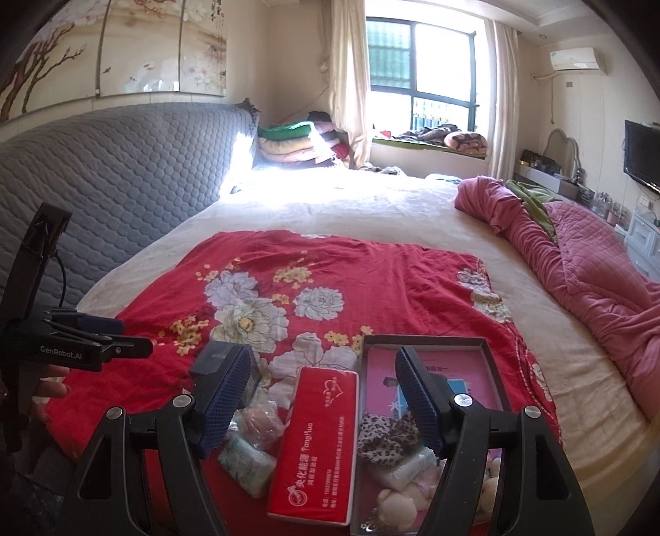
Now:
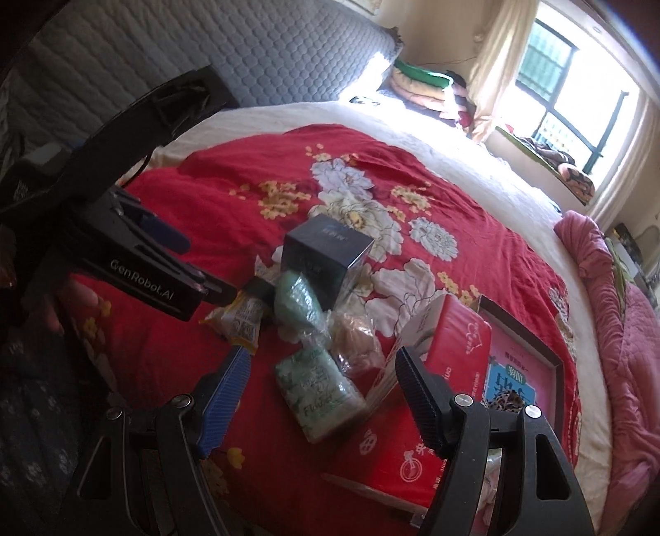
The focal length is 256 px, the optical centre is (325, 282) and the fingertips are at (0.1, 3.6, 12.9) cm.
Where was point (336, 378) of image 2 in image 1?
[251, 453]
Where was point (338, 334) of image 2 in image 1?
[244, 425]
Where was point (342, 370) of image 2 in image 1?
[255, 447]
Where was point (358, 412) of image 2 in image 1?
[272, 470]
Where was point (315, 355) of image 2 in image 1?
[234, 443]
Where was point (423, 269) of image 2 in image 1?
[308, 341]
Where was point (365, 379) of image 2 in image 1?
[276, 445]
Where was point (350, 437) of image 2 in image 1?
[270, 487]
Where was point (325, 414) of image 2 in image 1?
[253, 478]
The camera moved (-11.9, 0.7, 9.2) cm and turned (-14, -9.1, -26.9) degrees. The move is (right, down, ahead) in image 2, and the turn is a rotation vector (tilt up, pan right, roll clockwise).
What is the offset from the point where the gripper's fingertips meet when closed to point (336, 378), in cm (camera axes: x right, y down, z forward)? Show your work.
In image 1: (251, 453)
Lens distortion: too large to triangulate
Estimated depth ≈ 19.3 cm
Right of the camera ≈ 0.9 cm
Down from the camera ≈ 7.7 cm
Offset = (right, down, depth) - fingertips = (0.9, 7.7, 19.3) - (0.1, 3.6, 12.9) = (0.8, 4.1, 6.4) cm
Between the fingers? no
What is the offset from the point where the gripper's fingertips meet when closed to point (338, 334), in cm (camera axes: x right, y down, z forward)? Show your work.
In image 1: (244, 425)
Lens distortion: too large to triangulate
Estimated depth ≈ 22.0 cm
Right of the camera = (x - centre x) * depth / focal length = (338 - 325) * 22.0 / 256 = 1.1 cm
Down from the camera = (y - centre y) * depth / focal length = (334 - 282) * 22.0 / 256 = 4.5 cm
Offset = (right, down, depth) - fingertips = (1.1, 4.5, 22.0) - (0.1, 3.6, 12.9) = (1.0, 0.9, 9.1) cm
Between the fingers? no
